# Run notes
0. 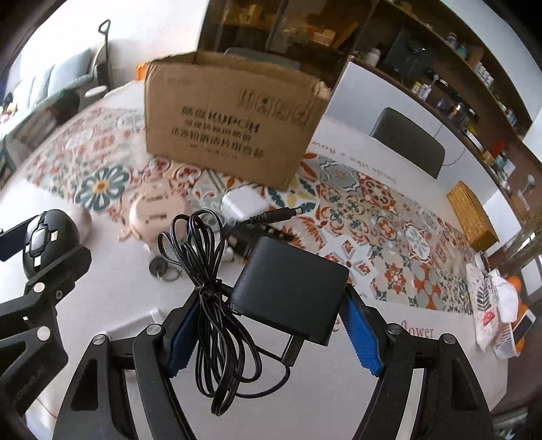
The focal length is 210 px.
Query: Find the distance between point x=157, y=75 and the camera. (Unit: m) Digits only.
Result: 0.172
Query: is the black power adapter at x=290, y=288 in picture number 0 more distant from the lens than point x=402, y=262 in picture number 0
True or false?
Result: false
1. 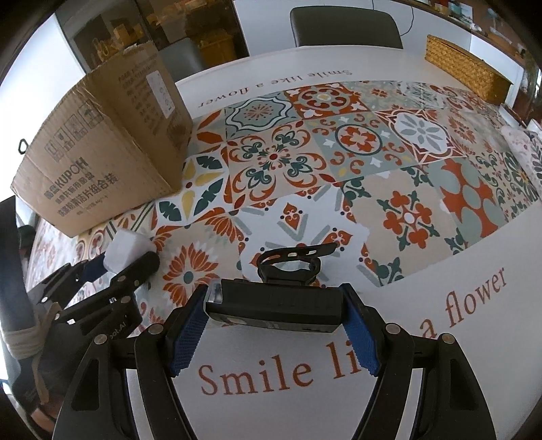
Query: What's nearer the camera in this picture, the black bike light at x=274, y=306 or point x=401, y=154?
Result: black bike light at x=274, y=306
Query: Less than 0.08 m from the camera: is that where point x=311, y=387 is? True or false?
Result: false
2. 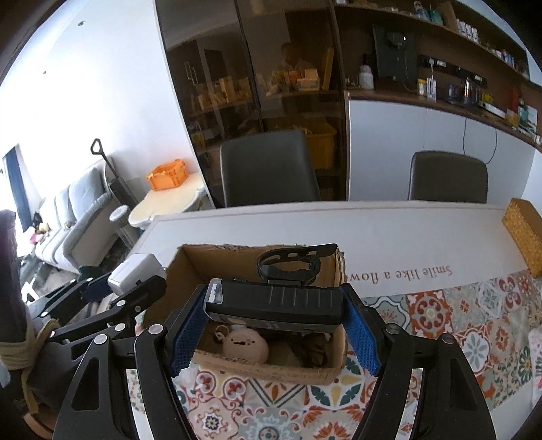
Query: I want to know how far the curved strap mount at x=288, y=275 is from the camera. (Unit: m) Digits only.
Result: 0.109
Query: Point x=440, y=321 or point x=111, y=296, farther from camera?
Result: point x=111, y=296
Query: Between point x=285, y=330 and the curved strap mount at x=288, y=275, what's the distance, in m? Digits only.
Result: 0.030
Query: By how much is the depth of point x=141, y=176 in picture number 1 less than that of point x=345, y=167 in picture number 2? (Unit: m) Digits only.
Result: 0.851
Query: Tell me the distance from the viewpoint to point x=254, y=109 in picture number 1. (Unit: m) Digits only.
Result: 0.246
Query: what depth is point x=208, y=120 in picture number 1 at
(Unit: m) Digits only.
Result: 0.257
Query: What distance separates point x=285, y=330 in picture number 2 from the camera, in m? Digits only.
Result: 0.104
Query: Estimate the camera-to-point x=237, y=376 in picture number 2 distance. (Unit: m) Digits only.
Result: 0.274
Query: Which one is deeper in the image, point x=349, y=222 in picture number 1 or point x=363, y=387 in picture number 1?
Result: point x=349, y=222 in picture number 1
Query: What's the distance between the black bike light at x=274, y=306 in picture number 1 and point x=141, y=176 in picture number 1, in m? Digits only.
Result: 0.167
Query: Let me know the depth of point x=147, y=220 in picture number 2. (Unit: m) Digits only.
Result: 1.167
